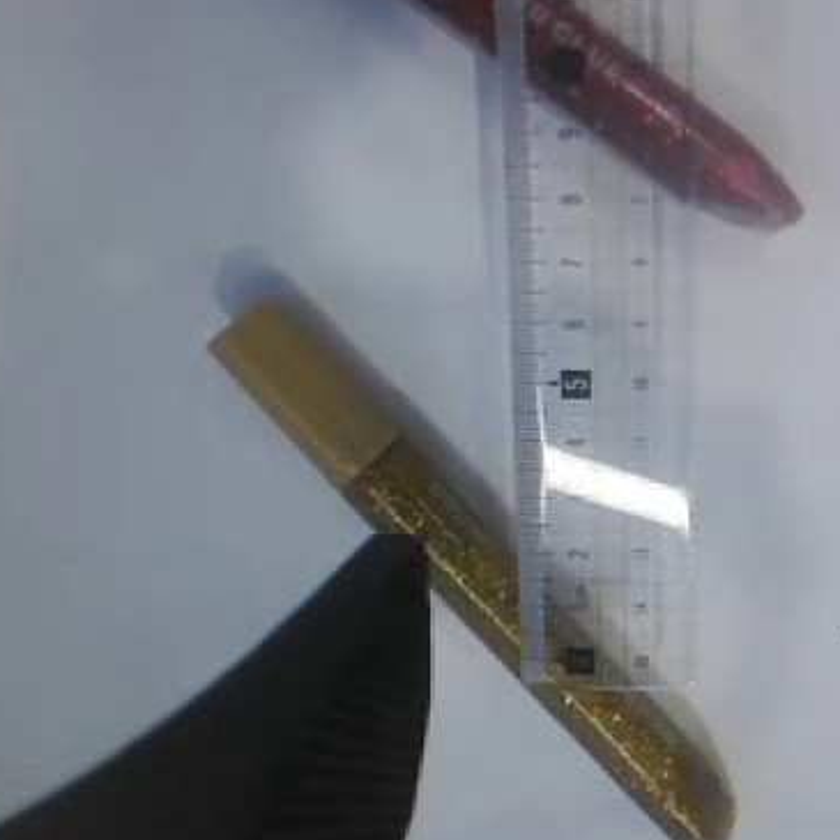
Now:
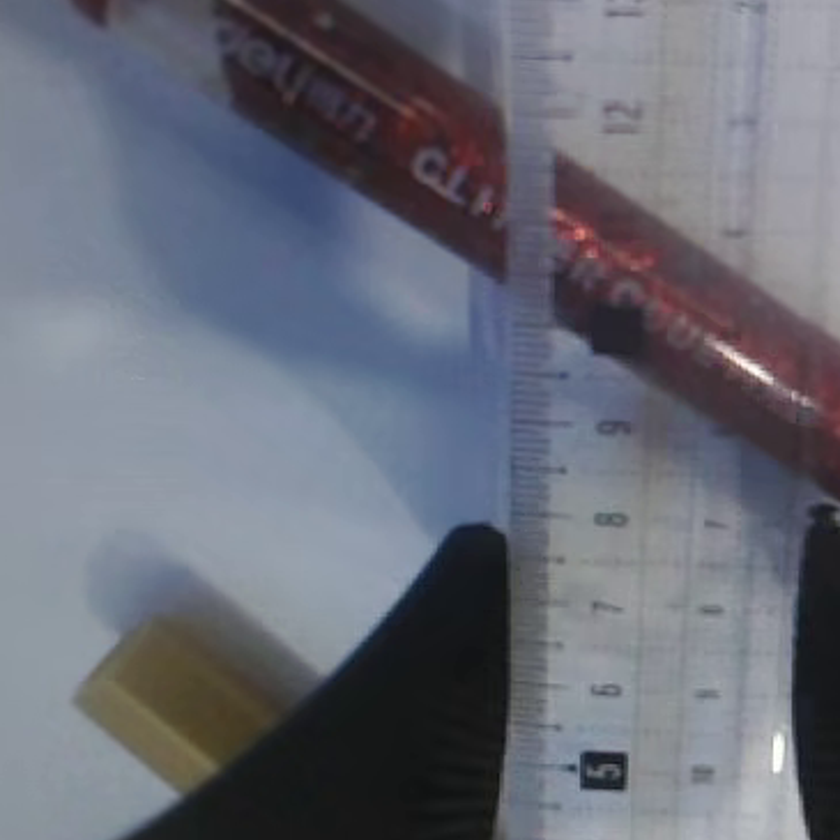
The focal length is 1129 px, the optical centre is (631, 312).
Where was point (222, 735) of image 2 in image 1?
[302, 380]
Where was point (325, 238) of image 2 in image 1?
[376, 29]
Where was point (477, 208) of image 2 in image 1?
out of view
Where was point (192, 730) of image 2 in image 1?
[282, 374]
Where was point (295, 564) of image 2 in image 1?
[353, 272]
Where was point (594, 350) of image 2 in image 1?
[553, 94]
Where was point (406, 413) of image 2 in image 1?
[429, 157]
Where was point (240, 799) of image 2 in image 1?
on the gripper
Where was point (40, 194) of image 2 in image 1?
[190, 0]
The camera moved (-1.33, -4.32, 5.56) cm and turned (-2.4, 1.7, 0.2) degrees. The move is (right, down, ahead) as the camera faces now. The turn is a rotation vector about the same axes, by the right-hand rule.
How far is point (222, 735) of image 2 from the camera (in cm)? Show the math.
In image 1: (302, 380)
Lens distortion: small
With the camera's turn undone = (302, 380) rotated by (2.4, -1.7, -0.2) degrees = (266, 334)
Shift in y = 334 − 735 = -401 px
Pixels from centre = 334 − 312 = 22 px
Depth = (focal length × move down − pixels from centre × move ahead) ÷ shift = (1129 × (-4.32) − 22 × 5.56) ÷ (-401) = (-4877.28 − 122.32) ÷ (-401) = -4999.6 ÷ (-401) = 12.5 cm
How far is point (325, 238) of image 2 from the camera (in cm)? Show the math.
In image 1: (376, 29)
Lens distortion: small
With the camera's turn undone = (376, 29) rotated by (2.4, -1.7, -0.2) degrees = (336, -23)
Shift in y = -23 − 238 = -261 px
Pixels from centre = -23 − 312 = -335 px
Depth = (focal length × move down − pixels from centre × move ahead) ÷ shift = (1129 × (-4.32) − (-335) × 5.56) ÷ (-261) = (-4877.28 − (-1862.6)) ÷ (-261) = -3014.68 ÷ (-261) = 11.6 cm
